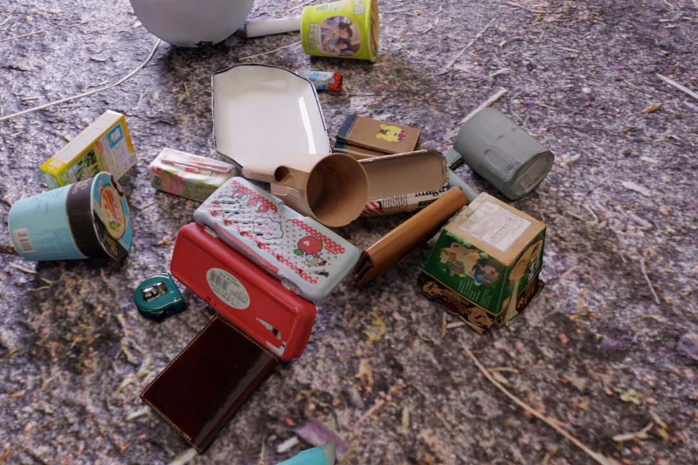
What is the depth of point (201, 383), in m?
0.61
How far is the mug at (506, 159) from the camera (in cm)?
79.2
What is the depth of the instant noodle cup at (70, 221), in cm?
73.8
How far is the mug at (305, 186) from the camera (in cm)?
70.4
